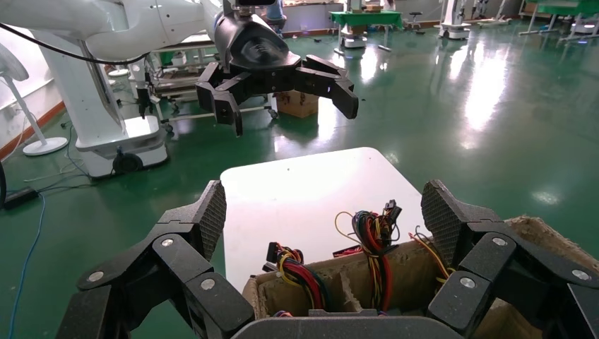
Which is nearest the camera out of the point at x=294, y=150 and the point at x=121, y=223?
point at x=121, y=223

Which is nearest the camera out of the point at x=560, y=126 and the point at x=351, y=46?
point at x=560, y=126

What is the distance between the point at x=294, y=128 and the point at x=351, y=46, measured point to point (feet)? Number only.
9.1

Work out how far the point at x=294, y=128 is from the camera's viewpoint. (in feet) Number only.
8.6

how far away is the point at x=454, y=124 from the camera in this shot
(in feet) Number only.
8.1

Kindly provide the distance between the point at x=454, y=124 and the point at x=310, y=130. (in feet) Number only.
3.8

So is the point at x=310, y=130 further from the camera than 4.6 ft, would you say?
yep

